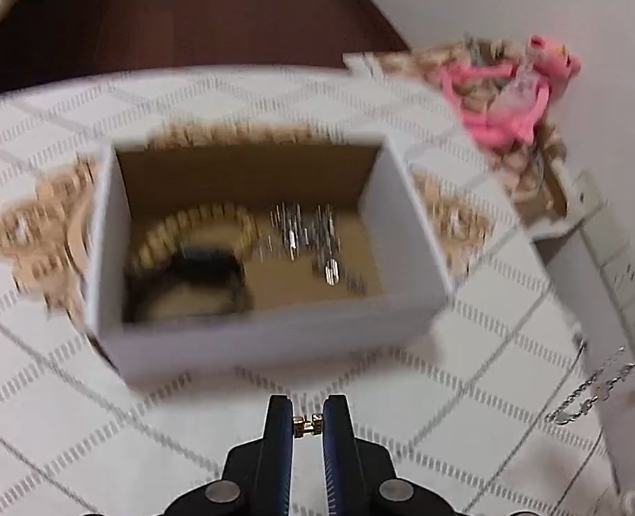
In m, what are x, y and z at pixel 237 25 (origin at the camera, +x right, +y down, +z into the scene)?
(-0.267, -0.810, 1.312)

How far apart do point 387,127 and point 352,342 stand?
0.778 ft

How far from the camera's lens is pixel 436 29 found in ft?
3.645

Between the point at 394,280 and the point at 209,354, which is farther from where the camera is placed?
the point at 394,280

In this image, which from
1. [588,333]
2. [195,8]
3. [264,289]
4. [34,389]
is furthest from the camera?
[195,8]

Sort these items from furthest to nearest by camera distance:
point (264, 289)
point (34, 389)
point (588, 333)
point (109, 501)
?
point (588, 333), point (264, 289), point (34, 389), point (109, 501)

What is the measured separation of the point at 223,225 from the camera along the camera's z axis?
291 millimetres

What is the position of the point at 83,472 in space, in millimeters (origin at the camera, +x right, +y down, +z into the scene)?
(-128, 115, 187)

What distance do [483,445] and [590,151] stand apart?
683 millimetres

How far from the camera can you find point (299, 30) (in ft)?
4.476

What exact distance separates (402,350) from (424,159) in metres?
0.192

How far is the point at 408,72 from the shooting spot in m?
0.851

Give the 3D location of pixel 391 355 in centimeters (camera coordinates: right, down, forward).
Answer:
(4.8, 6.2, 26.6)

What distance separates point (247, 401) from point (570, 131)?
80.7 cm

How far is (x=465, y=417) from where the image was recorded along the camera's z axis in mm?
252

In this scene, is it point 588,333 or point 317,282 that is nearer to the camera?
point 317,282

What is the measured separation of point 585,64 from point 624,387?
2.000ft

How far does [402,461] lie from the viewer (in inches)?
9.02

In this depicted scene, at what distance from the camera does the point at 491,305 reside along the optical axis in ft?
1.002

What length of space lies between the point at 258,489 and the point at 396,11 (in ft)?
5.113

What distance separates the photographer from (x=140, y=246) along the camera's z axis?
26.7cm

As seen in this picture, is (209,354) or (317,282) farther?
(317,282)

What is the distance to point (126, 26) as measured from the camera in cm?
121.7
